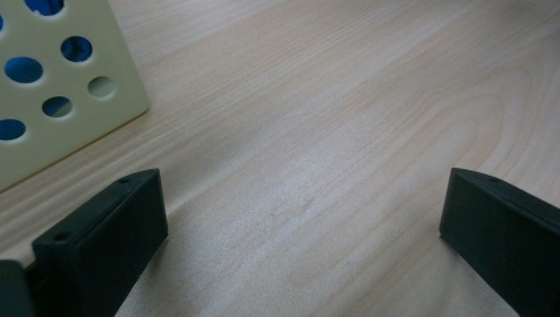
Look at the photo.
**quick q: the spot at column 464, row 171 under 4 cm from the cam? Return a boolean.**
false

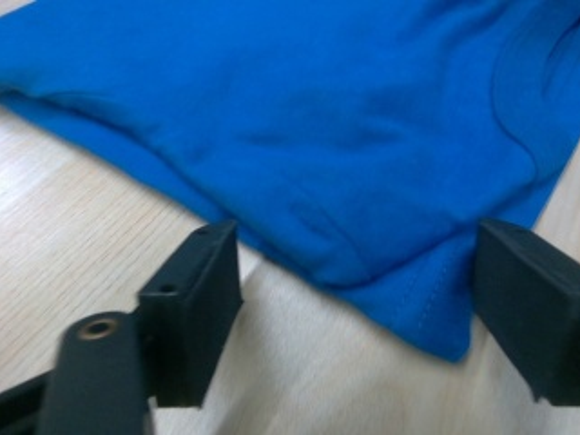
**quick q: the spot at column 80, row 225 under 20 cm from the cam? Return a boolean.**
true

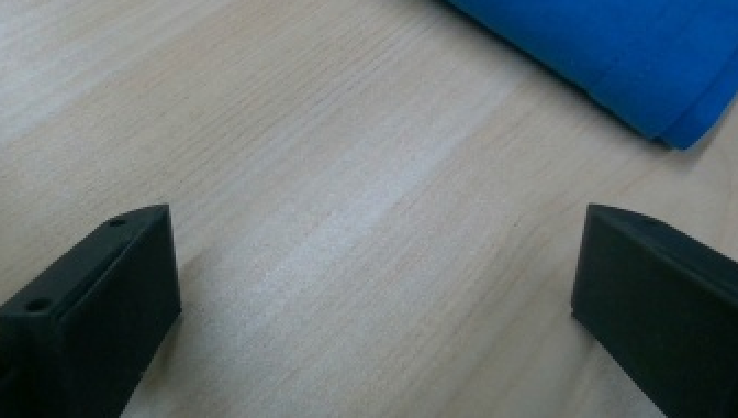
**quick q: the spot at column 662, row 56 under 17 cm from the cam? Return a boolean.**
true

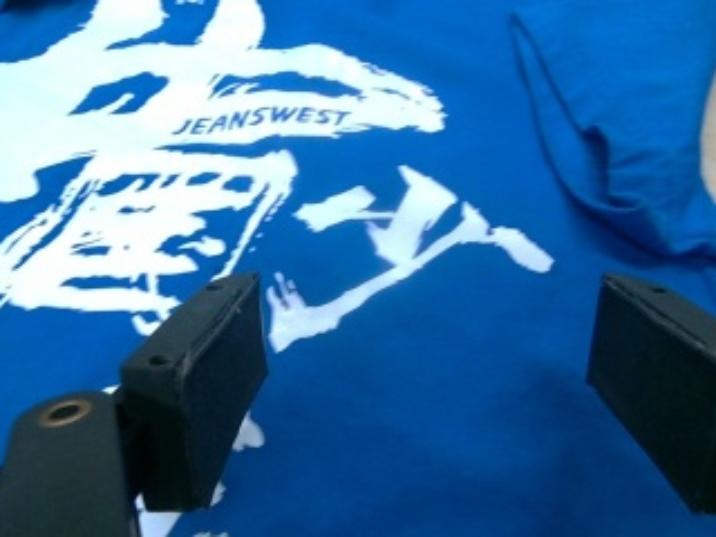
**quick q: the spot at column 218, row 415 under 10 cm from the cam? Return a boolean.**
true

